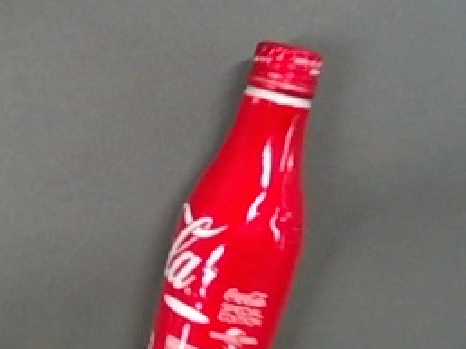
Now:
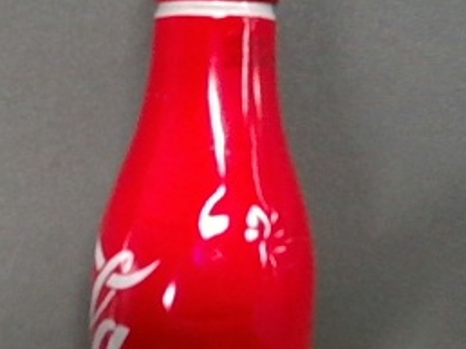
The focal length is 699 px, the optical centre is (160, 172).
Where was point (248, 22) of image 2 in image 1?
[295, 109]
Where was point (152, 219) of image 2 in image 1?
[224, 204]
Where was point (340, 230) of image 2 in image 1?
[314, 229]
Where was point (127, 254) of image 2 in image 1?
[208, 219]
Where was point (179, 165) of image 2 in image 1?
[244, 178]
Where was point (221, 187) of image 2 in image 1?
[262, 194]
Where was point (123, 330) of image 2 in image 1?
[197, 259]
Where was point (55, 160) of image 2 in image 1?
[155, 154]
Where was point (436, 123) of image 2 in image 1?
[382, 179]
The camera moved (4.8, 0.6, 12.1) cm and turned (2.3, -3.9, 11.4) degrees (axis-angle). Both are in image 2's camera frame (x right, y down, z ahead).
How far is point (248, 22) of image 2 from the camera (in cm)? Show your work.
In image 1: (295, 109)
Lens distortion: small
Corrected for the turn = (295, 109) rotated by (-2.3, 3.9, -11.4) degrees = (332, 106)
Shift in x = 332 − 248 = 84 px
Pixels from centre = 332 − 160 = 172 px
Depth = (focal length × move right − pixels from centre × move ahead) ÷ shift = (699 × 4.8 − 172 × 12.1) ÷ 84 = (3355.2 − 2081.2) ÷ 84 = 1274 ÷ 84 = 15.2 cm
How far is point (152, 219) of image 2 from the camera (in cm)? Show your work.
In image 1: (224, 204)
Lens distortion: small
Corrected for the turn = (224, 204) rotated by (-2.3, 3.9, -11.4) degrees = (280, 214)
Shift in x = 280 − 152 = 128 px
Pixels from centre = 280 − 160 = 120 px
Depth = (focal length × move right − pixels from centre × move ahead) ÷ shift = (699 × 4.8 − 120 × 12.1) ÷ 128 = (3355.2 − 1452) ÷ 128 = 1903.2 ÷ 128 = 14.9 cm
